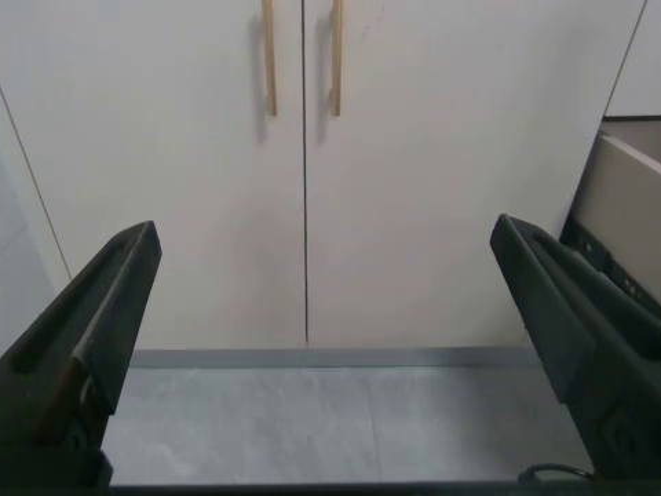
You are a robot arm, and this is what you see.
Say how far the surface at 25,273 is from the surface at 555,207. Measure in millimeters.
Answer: Approx. 817 millimeters
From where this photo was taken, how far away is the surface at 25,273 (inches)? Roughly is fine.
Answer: Approx. 25 inches
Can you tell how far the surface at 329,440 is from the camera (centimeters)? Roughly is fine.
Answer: Approx. 84 centimeters
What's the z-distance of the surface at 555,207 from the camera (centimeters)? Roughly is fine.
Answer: Approx. 71 centimeters
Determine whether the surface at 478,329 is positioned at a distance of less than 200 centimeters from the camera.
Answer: Yep
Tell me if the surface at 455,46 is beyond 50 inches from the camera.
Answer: Nope
